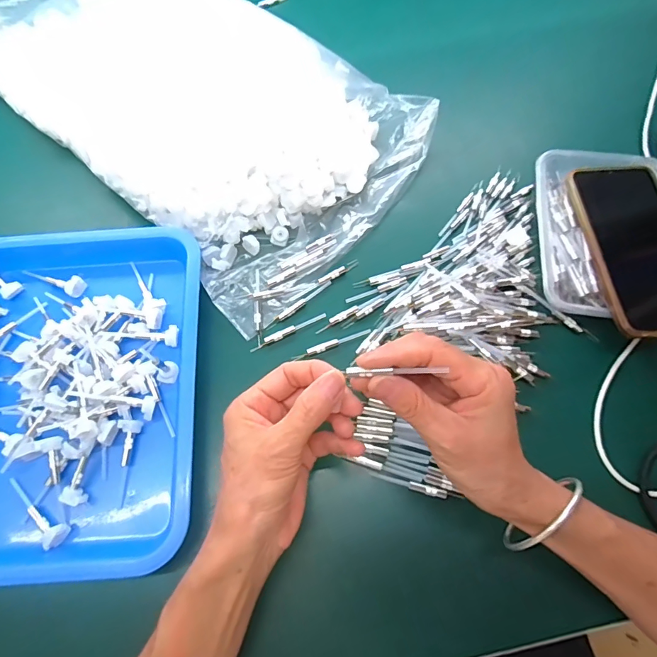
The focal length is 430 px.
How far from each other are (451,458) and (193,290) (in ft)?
0.82

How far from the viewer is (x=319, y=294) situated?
39.9cm

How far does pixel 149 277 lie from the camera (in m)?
0.40

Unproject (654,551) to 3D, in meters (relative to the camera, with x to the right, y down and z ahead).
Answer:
(0.192, 0.132, 0.268)

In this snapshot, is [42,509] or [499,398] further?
[42,509]

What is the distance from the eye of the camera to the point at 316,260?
40.8 centimetres

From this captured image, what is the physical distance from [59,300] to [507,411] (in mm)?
379

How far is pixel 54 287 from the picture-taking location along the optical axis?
0.39 m

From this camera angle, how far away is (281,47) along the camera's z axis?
0.48 metres

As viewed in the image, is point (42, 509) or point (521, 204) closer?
point (42, 509)

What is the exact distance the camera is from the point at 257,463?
0.24 metres

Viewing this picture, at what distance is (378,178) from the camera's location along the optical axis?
0.46 meters

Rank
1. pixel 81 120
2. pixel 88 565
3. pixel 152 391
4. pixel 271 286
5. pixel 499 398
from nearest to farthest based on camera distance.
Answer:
pixel 499 398 → pixel 88 565 → pixel 152 391 → pixel 271 286 → pixel 81 120

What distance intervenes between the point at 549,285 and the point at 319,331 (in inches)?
7.89

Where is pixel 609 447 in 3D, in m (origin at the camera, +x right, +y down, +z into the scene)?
(0.219, 0.093, 0.352)

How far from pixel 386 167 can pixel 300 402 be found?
0.988 ft

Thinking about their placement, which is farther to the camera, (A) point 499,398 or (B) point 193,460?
(B) point 193,460

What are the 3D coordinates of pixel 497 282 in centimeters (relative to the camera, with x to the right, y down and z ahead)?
(15.1, -4.2, 39.4)

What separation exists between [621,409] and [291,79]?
1.485ft

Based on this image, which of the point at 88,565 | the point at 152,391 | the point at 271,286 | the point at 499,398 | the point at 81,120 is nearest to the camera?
the point at 499,398

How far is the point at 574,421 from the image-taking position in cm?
36.2

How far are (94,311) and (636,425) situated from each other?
0.46 m

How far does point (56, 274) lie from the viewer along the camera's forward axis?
398 mm
